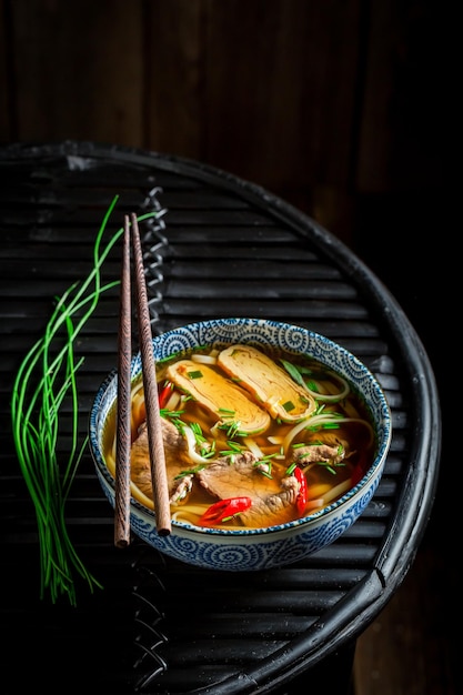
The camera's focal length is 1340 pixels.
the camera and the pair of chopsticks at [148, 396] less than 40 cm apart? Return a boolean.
False
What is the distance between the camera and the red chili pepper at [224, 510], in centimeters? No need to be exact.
It's roughly 73 cm from the lens.
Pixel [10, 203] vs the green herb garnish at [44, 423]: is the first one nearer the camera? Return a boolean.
False
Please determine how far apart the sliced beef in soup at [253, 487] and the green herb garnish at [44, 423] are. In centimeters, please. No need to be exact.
About 16 cm, straight-line.
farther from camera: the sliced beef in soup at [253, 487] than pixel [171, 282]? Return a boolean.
False
